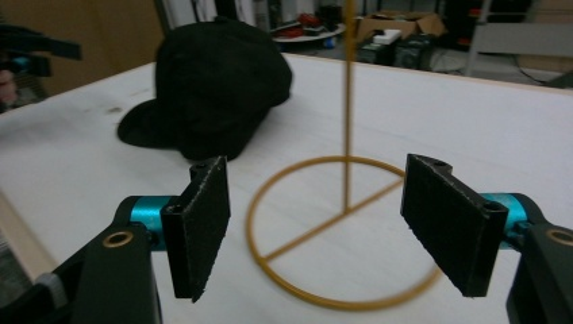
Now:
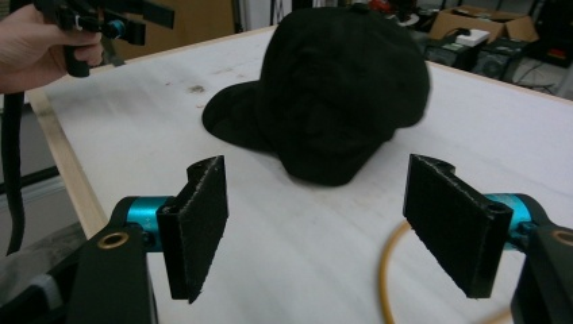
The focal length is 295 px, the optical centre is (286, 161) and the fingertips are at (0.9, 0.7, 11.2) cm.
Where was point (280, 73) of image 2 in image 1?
[162, 79]
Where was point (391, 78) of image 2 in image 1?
[245, 68]
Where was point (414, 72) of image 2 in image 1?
[266, 61]
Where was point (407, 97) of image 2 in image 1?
[263, 81]
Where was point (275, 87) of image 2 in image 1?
[161, 91]
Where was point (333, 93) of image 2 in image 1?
[200, 86]
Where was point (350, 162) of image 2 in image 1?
[227, 138]
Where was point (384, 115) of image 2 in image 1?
[245, 96]
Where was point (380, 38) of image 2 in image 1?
[235, 39]
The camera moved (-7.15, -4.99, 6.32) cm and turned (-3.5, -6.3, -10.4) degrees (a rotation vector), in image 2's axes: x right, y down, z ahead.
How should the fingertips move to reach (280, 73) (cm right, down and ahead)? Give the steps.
Match in image 1: (162, 79)
Lens distortion: small
With the camera's turn undone = (162, 79) rotated by (3.5, 6.3, 10.4) degrees = (214, 45)
Disparity in x = 214 − 280 = -66 px
Pixels from centre = 214 − 286 = -72 px
Depth = (focal length × move right − pixels from centre × move ahead) / disparity = (295 × (-7.15) − (-72) × 6.32) / (-66) = (-2109.25 − (-455.04)) / (-66) = -1654.21 / (-66) = 25.1 cm
Right of the camera = (x − centre x) × depth / focal length = (280 − 286) × 25.1 / 295 = -0.5 cm
Down from the camera = (y − centre y) × depth / focal length = (73 − 161) × 25.1 / 295 = -7.5 cm
Offset = (right, down, depth) − fingertips = (-0.5, -7.5, 25.1) − (0.9, 0.7, 11.2) = (-1.4, -8.2, 13.9) cm
If I closed now, would that point be between the fingertips? no
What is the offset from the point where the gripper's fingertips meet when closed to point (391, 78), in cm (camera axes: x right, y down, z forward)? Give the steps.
Match in image 1: (245, 68)
Lens distortion: small
With the camera's turn undone = (245, 68) rotated by (3.5, 6.3, 10.4) degrees = (296, 45)
Disparity in x = 296 − 391 = -95 px
Pixels from centre = 296 − 286 = 10 px
Depth = (focal length × move right − pixels from centre × move ahead) / disparity = (295 × (-7.15) − 10 × 6.32) / (-95) = (-2109.25 − 63.2) / (-95) = -2172.45 / (-95) = 22.9 cm
Right of the camera = (x − centre x) × depth / focal length = (391 − 286) × 22.9 / 295 = 8.2 cm
Down from the camera = (y − centre y) × depth / focal length = (78 − 161) × 22.9 / 295 = -6.4 cm
Offset = (right, down, depth) − fingertips = (8.2, -6.4, 22.9) − (0.9, 0.7, 11.2) = (7.3, -7.1, 11.7) cm
If I closed now, would that point be between the fingertips? no
